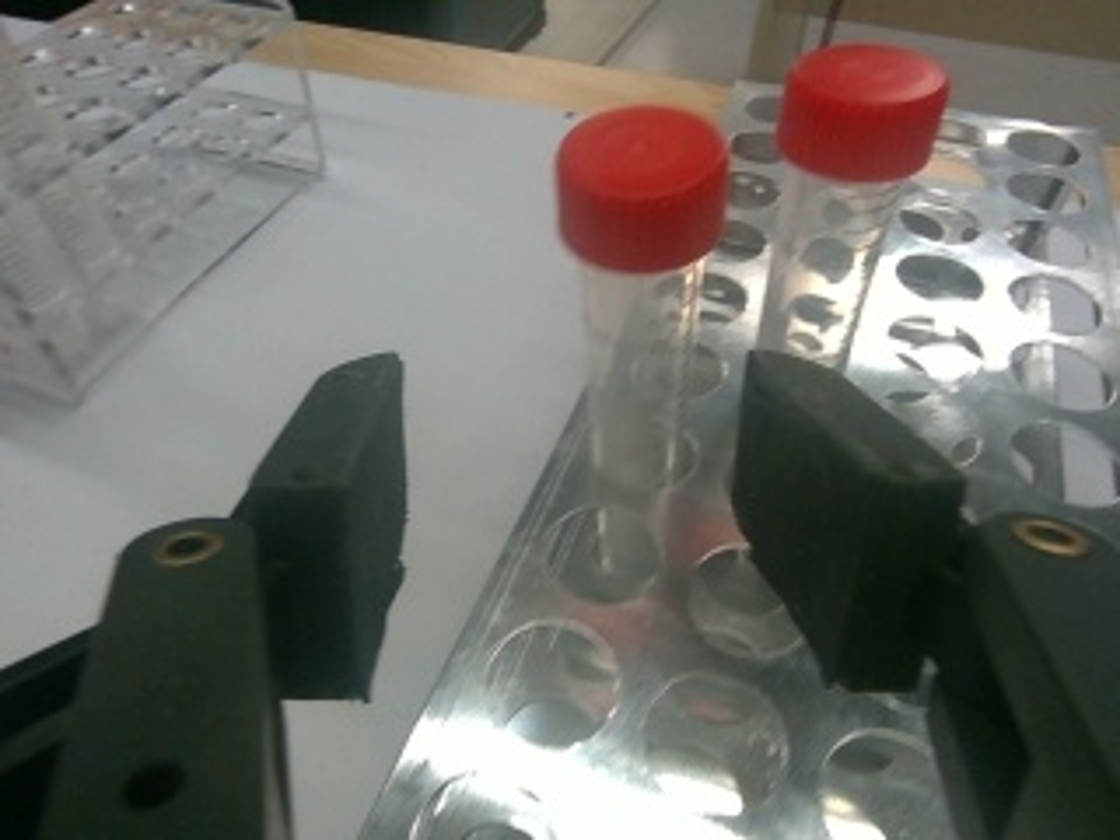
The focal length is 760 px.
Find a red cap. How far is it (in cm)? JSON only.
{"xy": [645, 155], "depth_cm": 9.0}
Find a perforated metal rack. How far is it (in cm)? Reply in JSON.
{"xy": [635, 719], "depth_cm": 10.6}
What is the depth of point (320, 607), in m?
0.07
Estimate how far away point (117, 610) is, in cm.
6.3
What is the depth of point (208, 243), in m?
0.30
